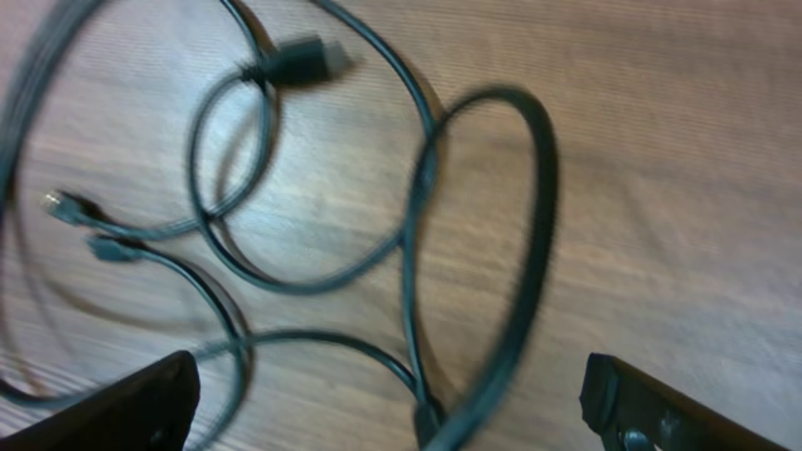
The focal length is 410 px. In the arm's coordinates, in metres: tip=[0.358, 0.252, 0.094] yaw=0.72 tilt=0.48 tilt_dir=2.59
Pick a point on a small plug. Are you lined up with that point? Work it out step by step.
Small plug: pixel (113, 249)
Where the gripper would land: (430, 302)
Offset right in the image ≈ -0.174 m
Offset up in the image ≈ 0.023 m
Image right, in the arm's axes = (cos(yaw), sin(yaw)) = (cos(0.72), sin(0.72)) = (0.752, 0.659)
Image up, in the arm's axes = (-sin(yaw), cos(yaw)) = (-0.659, 0.752)
Move = offset right × image right + offset up × image up = -0.174 × (0.752, 0.659) + 0.023 × (-0.659, 0.752) = (-0.146, -0.097) m
New position = tip + move = (0.358, 0.252) + (-0.146, -0.097) = (0.212, 0.155) m
Length of the move = √((-0.146)² + (-0.097)²) = 0.175 m
Lined up (within 0.02 m)? 0.175 ≥ 0.02, so no
